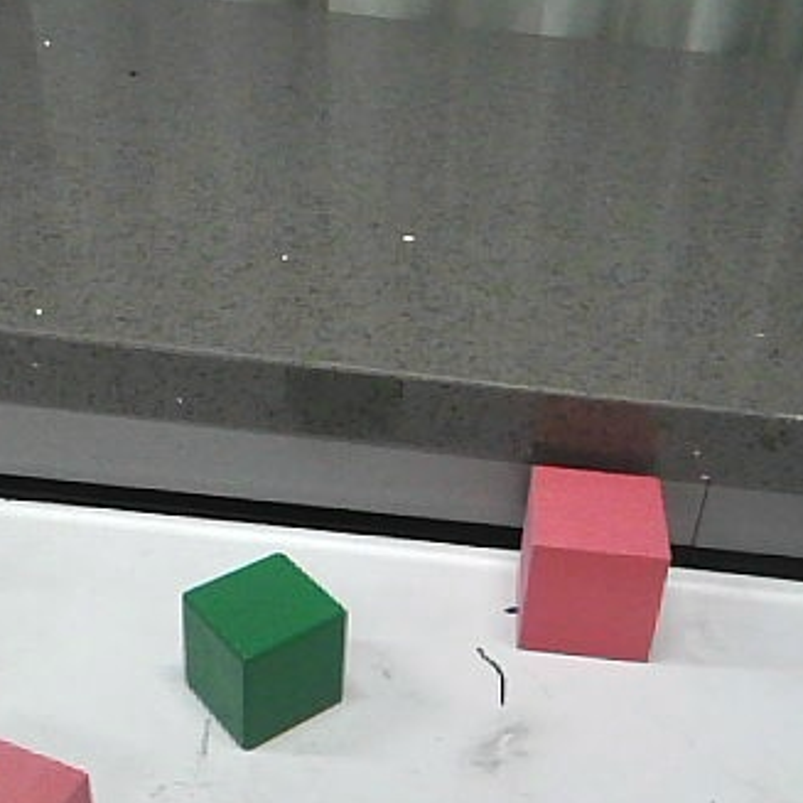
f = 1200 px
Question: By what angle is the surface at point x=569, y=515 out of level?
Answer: 0 degrees

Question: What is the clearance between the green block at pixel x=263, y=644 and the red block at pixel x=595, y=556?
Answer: 3in

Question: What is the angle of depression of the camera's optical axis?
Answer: 32 degrees

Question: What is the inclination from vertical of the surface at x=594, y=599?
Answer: 1 degree

